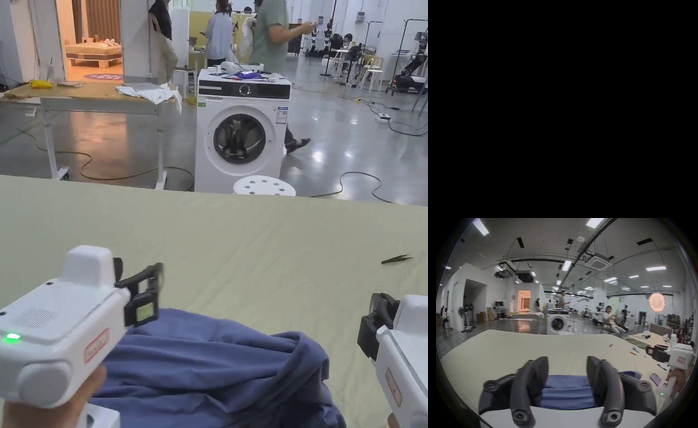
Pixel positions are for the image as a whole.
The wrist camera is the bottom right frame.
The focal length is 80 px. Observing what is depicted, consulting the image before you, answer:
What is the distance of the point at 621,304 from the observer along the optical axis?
14.713 feet

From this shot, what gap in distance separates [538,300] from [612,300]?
6057mm

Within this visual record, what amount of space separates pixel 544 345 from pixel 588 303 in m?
8.181

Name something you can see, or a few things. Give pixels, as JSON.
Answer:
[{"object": "shirt", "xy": [566, 392]}]

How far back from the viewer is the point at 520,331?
2577mm

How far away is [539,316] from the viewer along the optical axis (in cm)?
188.7

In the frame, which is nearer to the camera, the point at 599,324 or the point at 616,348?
the point at 616,348

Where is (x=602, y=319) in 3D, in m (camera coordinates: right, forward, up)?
(2.495, 5.188, 0.255)

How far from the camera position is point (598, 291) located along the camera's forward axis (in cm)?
671.4

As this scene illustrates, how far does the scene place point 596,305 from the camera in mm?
6983

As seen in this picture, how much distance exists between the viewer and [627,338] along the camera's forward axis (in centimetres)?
144.8

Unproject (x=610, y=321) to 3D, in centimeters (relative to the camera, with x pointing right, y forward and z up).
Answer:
(134.1, 215.2, 5.5)

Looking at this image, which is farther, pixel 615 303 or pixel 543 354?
pixel 615 303

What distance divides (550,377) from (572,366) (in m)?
0.160

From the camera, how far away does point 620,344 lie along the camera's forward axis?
79.3 centimetres

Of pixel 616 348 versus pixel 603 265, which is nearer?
pixel 616 348

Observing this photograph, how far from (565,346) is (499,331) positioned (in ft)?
3.096

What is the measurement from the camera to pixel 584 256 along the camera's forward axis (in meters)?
3.141
